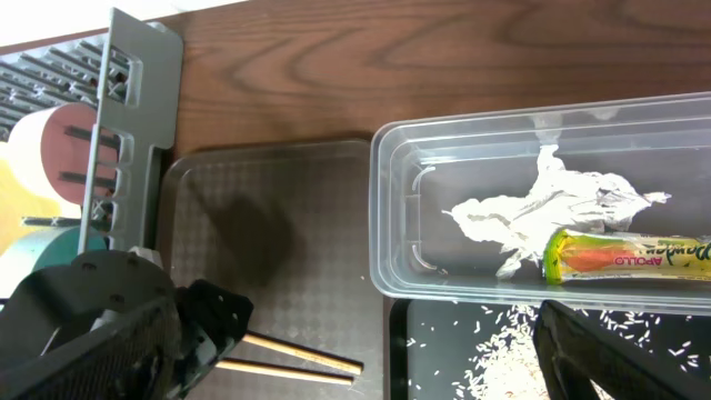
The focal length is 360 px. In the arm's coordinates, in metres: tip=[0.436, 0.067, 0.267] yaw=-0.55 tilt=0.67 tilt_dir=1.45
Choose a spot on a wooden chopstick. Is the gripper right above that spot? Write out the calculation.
Wooden chopstick: at (250, 367)
Where the gripper would land: (429, 286)
Gap right in the picture ≈ -0.206 m
Gap up in the picture ≈ -0.099 m
Picture right, in the arm's axes = (cos(yaw), sin(yaw)) = (cos(-0.55), sin(-0.55)) = (0.853, -0.523)
Picture up, in the arm's axes = (-sin(yaw), cos(yaw)) = (0.523, 0.853)
Move = gap right × picture right + gap up × picture up = -0.206 × (0.853, -0.523) + (-0.099) × (0.523, 0.853) = (-0.227, 0.023) m
Target = tip + move = (0.436, 0.067) + (-0.227, 0.023) = (0.209, 0.090) m
Length of the move = √((-0.227)² + 0.023²) = 0.228 m
Lined up (within 0.02 m)? 0.228 ≥ 0.02, so no
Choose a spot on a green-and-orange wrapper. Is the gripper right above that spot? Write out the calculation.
Green-and-orange wrapper: at (586, 256)
Where the gripper would land: (429, 286)
Gap right in the picture ≈ 0.117 m
Gap up in the picture ≈ 0.022 m
Picture right, in the arm's axes = (cos(yaw), sin(yaw)) = (cos(-0.55), sin(-0.55)) = (0.853, -0.523)
Picture up, in the arm's axes = (-sin(yaw), cos(yaw)) = (0.523, 0.853)
Move = gap right × picture right + gap up × picture up = 0.117 × (0.853, -0.523) + 0.022 × (0.523, 0.853) = (0.111, -0.042) m
Target = tip + move = (0.436, 0.067) + (0.111, -0.042) = (0.547, 0.025) m
Length of the move = √(0.111² + (-0.042)²) = 0.119 m
Lined up (within 0.02 m)? 0.119 ≥ 0.02, so no
